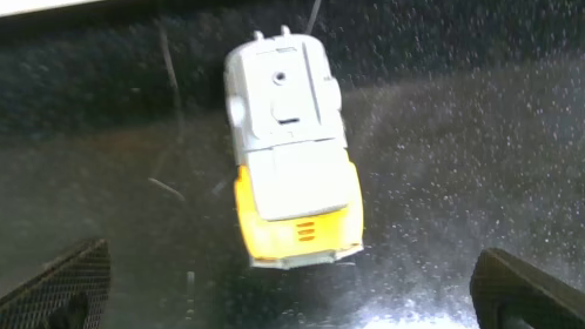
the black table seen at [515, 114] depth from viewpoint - 234 mm
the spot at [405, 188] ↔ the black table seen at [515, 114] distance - 82 mm
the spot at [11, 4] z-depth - 154 mm
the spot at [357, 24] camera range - 248 mm
